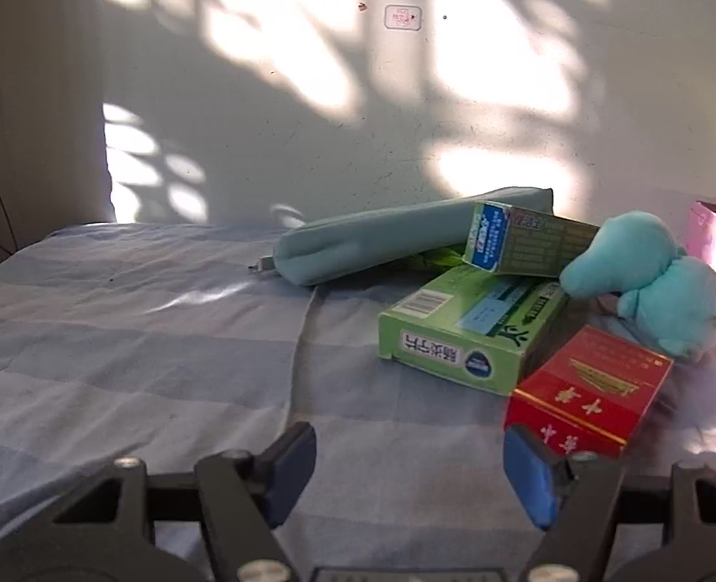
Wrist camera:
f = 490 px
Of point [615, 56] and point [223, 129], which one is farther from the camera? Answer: point [223, 129]
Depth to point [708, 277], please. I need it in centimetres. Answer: 24.7
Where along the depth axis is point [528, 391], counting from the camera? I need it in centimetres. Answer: 20.1
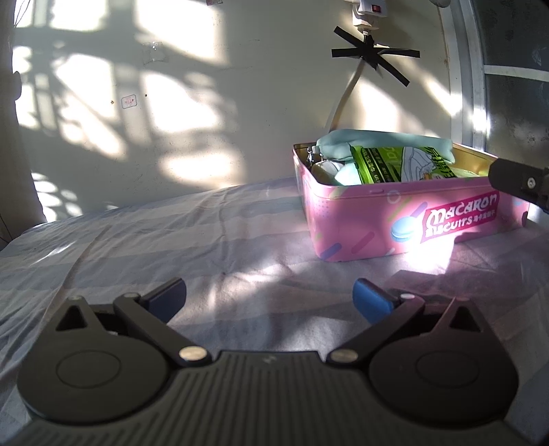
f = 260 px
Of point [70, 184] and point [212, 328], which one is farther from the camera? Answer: point [70, 184]
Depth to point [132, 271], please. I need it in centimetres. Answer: 25.2
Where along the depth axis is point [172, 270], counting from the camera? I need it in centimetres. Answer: 24.6
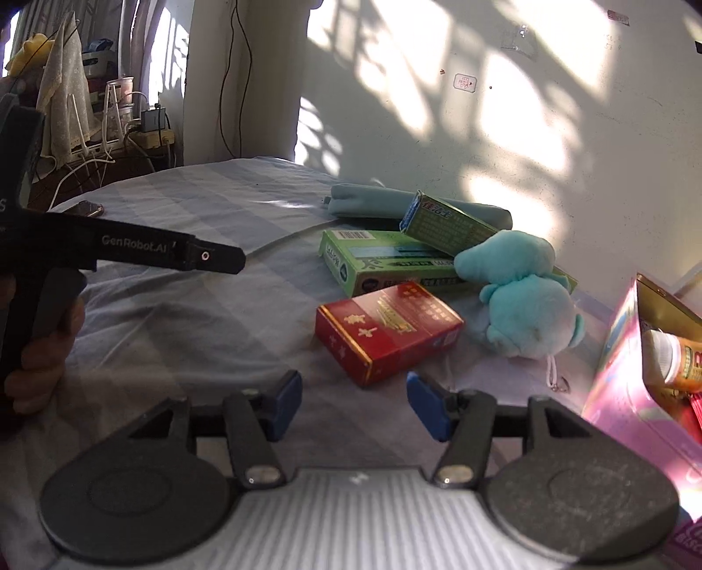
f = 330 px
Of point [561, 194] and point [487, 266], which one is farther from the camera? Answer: point [561, 194]
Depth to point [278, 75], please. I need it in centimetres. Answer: 56.3
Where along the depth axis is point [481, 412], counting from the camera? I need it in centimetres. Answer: 8.4
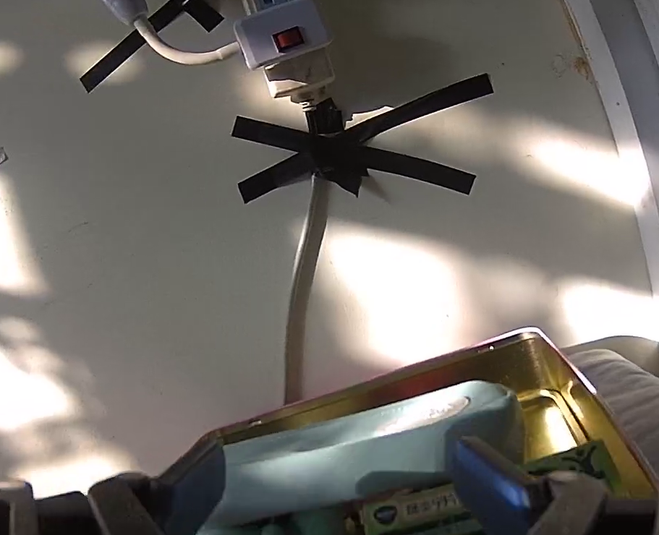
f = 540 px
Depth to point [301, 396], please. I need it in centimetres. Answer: 48.2
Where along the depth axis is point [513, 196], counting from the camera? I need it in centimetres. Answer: 45.6
